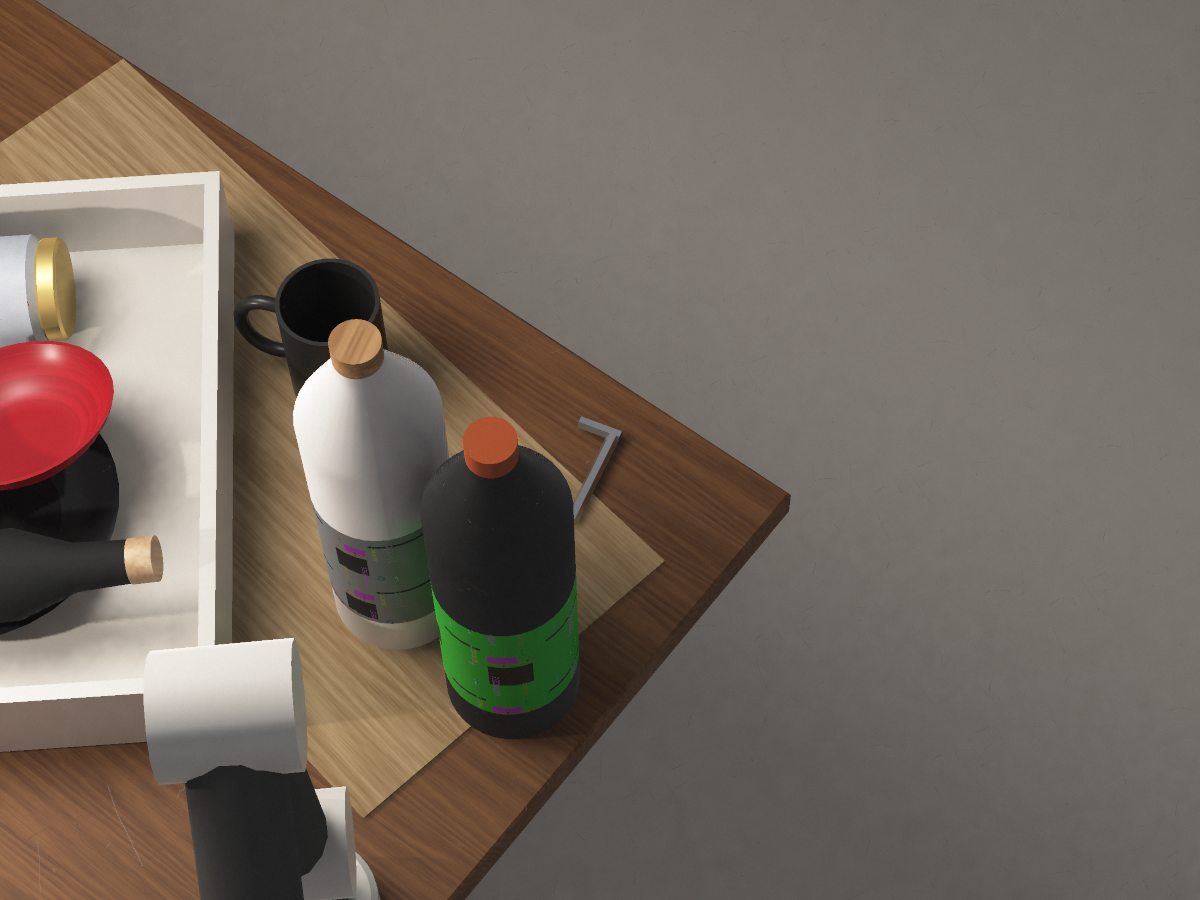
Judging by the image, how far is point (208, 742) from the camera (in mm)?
1111

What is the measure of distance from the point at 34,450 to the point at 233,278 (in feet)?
0.712

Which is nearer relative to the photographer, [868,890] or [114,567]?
[114,567]

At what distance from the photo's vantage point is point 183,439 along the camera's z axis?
65.28 inches

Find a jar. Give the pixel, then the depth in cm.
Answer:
(35, 290), 164.0 cm

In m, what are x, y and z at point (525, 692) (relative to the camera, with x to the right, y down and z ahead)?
(-0.046, 0.151, 1.486)

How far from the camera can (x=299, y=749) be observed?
3.682 ft

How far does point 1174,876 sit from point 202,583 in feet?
4.075

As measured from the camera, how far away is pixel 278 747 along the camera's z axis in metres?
1.115

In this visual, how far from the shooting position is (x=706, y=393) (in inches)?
105.03

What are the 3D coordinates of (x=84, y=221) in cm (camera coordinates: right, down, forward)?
(-36.9, -16.4, 170.7)

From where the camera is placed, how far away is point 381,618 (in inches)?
60.61

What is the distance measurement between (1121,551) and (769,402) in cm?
41.7

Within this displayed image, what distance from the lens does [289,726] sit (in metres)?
1.111

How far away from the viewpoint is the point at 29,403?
1620 millimetres

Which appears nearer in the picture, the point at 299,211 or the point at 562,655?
the point at 562,655

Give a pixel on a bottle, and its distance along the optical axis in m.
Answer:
(503,582), 1.352 m

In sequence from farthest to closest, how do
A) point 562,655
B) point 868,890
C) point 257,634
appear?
point 868,890, point 257,634, point 562,655

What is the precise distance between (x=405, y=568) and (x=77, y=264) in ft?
1.366
